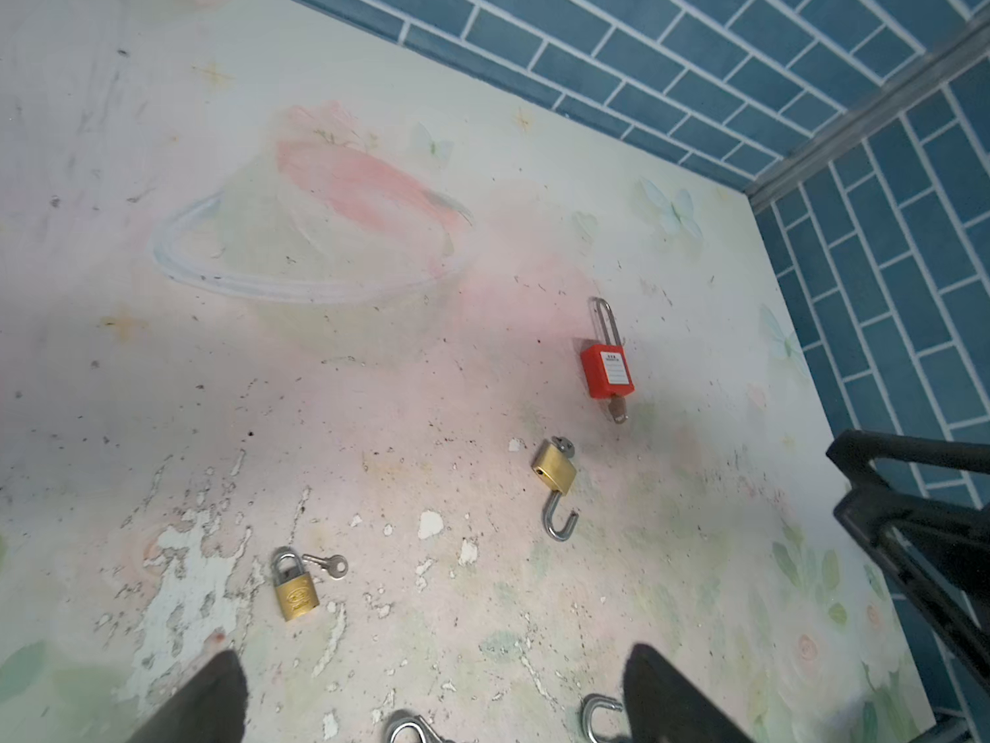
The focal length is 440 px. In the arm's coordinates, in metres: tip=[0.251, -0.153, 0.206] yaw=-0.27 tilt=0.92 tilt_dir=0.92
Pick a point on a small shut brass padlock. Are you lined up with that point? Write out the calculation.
Small shut brass padlock: pixel (297, 592)
Spot straight below the gripper: (275, 622)
Error right in the image ~ 0.008 m
Error up in the image ~ 0.015 m
Image right, in the arm's axes = (cos(yaw), sin(yaw)) = (cos(-0.27), sin(-0.27)) = (0.964, -0.267)
Image up, in the arm's axes = (-sin(yaw), cos(yaw)) = (0.267, 0.964)
Move = error right * image right + error up * image up = 0.008 * (0.964, -0.267) + 0.015 * (0.267, 0.964) = (0.012, 0.012) m
Goal = tip + move = (0.251, -0.153) + (0.012, 0.012) = (0.263, -0.141) m
Distance to move = sqrt(0.012**2 + 0.012**2) = 0.017 m
Lined up (within 0.02 m)? 0.017 < 0.02, so yes
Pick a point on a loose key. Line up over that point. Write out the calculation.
Loose key: pixel (330, 564)
Spot straight below the gripper: (275, 622)
Error right in the image ~ 0.029 m
Error up in the image ~ 0.030 m
Image right, in the arm's axes = (cos(yaw), sin(yaw)) = (cos(-0.27), sin(-0.27)) = (0.964, -0.267)
Image up, in the arm's axes = (-sin(yaw), cos(yaw)) = (0.267, 0.964)
Move = error right * image right + error up * image up = 0.029 * (0.964, -0.267) + 0.030 * (0.267, 0.964) = (0.036, 0.021) m
Goal = tip + move = (0.251, -0.153) + (0.036, 0.021) = (0.287, -0.132) m
Distance to move = sqrt(0.036**2 + 0.021**2) = 0.042 m
Already lined up (within 0.02 m)? 0.042 >= 0.02, so no
